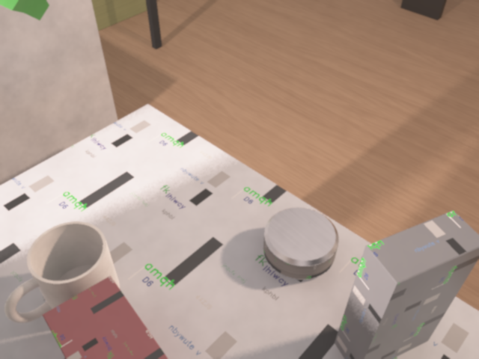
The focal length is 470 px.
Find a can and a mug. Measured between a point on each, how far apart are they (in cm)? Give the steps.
Can: at (300, 243), depth ≈ 52.4 cm
Mug: at (63, 262), depth ≈ 51.9 cm
Gap in the image plane ≈ 26.4 cm
Depth gap = 52.4 - 51.9 = 0.5 cm
Total distance = √(gap in the image plane² + depth gap²) = √(26.4² + 0.5²) = 26.4 cm
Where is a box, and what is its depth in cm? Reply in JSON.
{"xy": [406, 287], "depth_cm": 35.1}
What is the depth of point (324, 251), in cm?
51.6
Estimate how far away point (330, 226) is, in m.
0.541
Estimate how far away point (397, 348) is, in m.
0.448
